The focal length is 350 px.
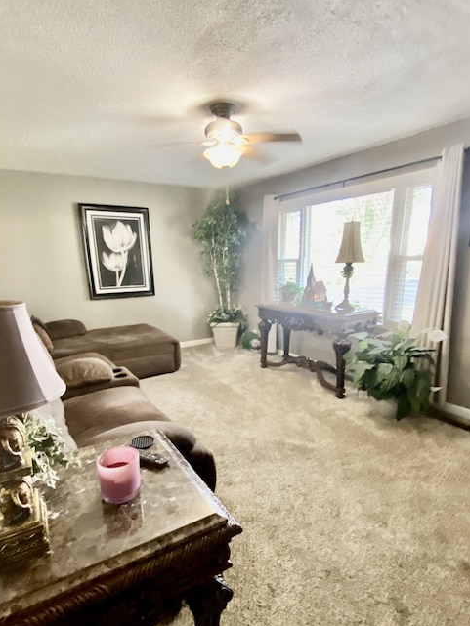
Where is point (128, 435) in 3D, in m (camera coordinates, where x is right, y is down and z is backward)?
(-0.45, 0.52, -1.39)

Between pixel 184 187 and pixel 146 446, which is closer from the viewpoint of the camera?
pixel 146 446

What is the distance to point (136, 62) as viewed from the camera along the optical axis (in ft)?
6.18

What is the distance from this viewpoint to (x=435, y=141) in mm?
3016

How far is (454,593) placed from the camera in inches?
51.6

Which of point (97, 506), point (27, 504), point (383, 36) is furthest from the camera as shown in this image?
point (383, 36)

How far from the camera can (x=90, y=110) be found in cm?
247

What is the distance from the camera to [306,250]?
4331mm

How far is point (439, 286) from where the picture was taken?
2854 mm

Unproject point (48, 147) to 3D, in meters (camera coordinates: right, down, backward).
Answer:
(-1.69, -1.46, -3.26)

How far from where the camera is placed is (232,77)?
2.07m

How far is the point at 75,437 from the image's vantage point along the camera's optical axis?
5.77 ft

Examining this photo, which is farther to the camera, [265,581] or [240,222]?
[240,222]

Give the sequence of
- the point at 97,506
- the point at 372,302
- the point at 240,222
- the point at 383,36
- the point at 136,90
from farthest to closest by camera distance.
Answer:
the point at 240,222, the point at 372,302, the point at 136,90, the point at 383,36, the point at 97,506

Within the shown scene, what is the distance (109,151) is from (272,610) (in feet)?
12.1

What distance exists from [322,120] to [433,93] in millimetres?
708

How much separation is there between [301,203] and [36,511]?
406cm

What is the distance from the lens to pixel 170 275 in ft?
16.7

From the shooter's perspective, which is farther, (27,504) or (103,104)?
(103,104)

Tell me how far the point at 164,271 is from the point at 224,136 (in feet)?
9.22

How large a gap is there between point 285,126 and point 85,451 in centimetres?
271

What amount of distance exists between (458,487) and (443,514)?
0.29m

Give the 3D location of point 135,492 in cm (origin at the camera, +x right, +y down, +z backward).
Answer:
(-29, 53, -95)
